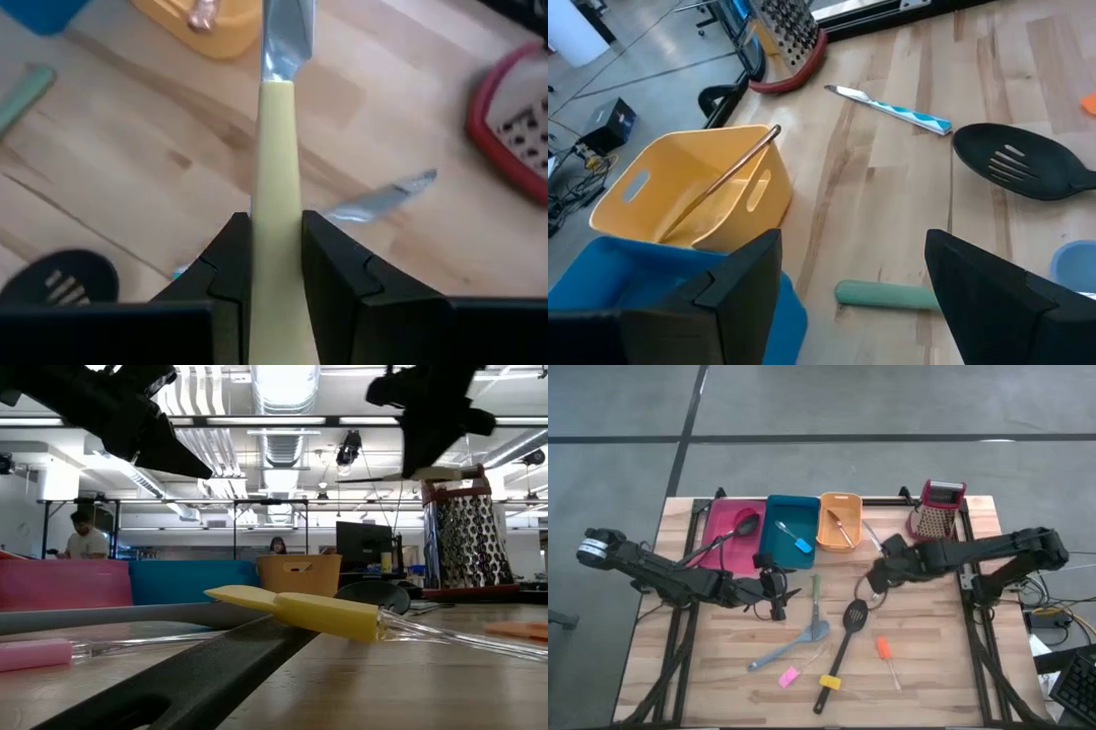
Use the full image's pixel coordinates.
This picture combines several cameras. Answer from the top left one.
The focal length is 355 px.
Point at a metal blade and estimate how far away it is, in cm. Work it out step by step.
Pixel: (284, 34)
Opposite edges: (263, 29), (313, 30)
Size in the image = √((313 − 263)² + (30 − 29)²) = 50 px
Actual size ≈ 1.5 cm
Depth = focal length × actual size ÷ size in the image = 355 × 1.5 ÷ 50 = 10.7 cm
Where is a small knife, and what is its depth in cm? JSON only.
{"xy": [379, 200], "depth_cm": 28.8}
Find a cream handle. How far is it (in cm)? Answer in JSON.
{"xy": [277, 184], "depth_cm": 10.1}
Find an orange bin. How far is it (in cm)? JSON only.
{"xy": [227, 41], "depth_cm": 25.4}
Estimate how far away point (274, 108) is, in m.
0.10
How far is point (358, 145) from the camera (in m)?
0.30
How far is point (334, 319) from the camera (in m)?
0.07
